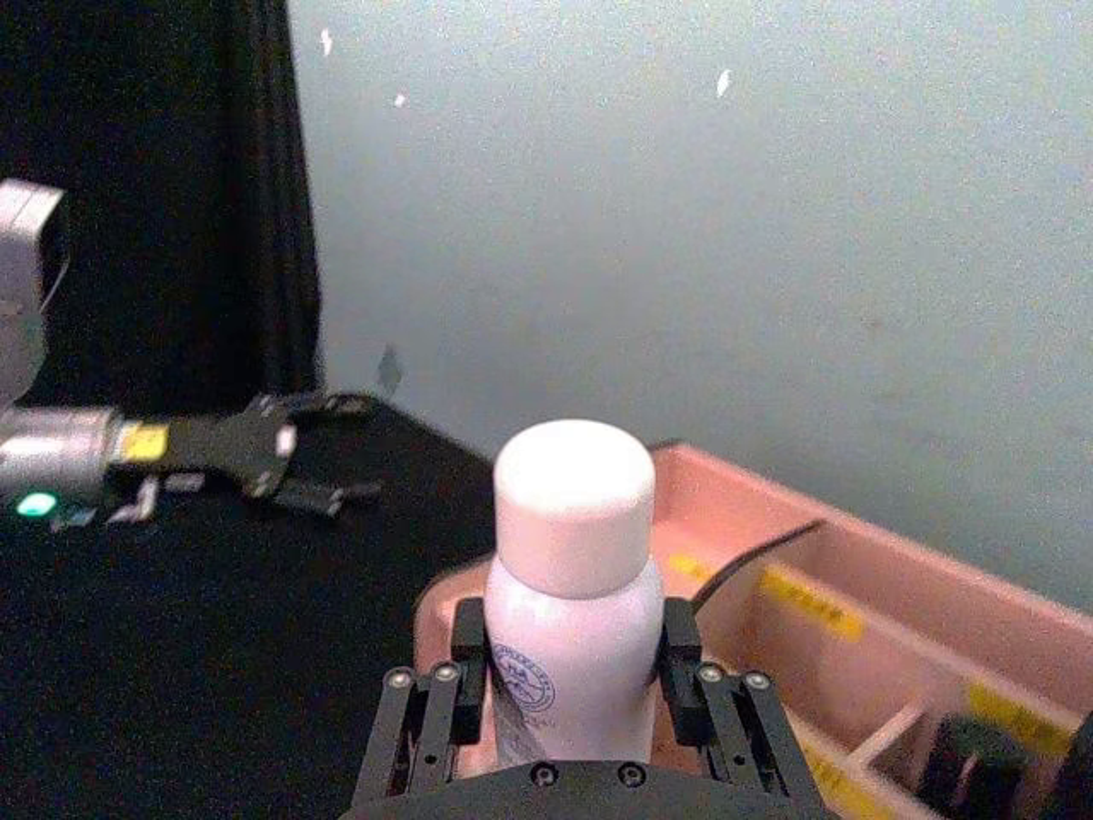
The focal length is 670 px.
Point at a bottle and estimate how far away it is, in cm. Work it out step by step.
Location: (574, 593)
Opposite edges: (486, 596), (662, 588)
Size in the image = sqrt((662 - 486)^2 + (596 - 588)^2) = 176 px
Actual size ≈ 3.7 cm
Distance = focal length * actual size / size in the image = 670 * 3.7 / 176 = 14.1 cm
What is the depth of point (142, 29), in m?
0.83
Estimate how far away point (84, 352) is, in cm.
86.6
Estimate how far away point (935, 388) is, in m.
0.38
